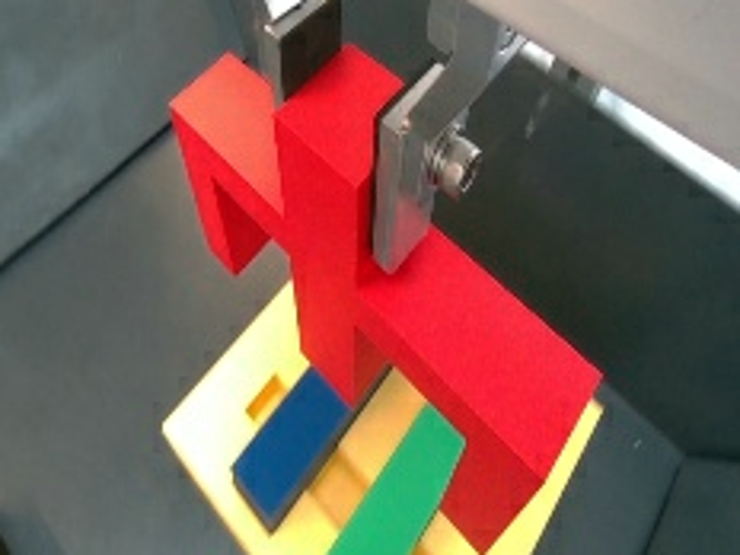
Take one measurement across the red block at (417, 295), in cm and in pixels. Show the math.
Real size: about 15.7 cm
Opposite edges: (217, 63), (558, 457)
Apparent size = sqrt((558 - 217)^2 + (457 - 63)^2) = 521 px
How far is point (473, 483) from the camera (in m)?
0.152
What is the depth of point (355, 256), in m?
0.139
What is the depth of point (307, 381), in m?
0.340
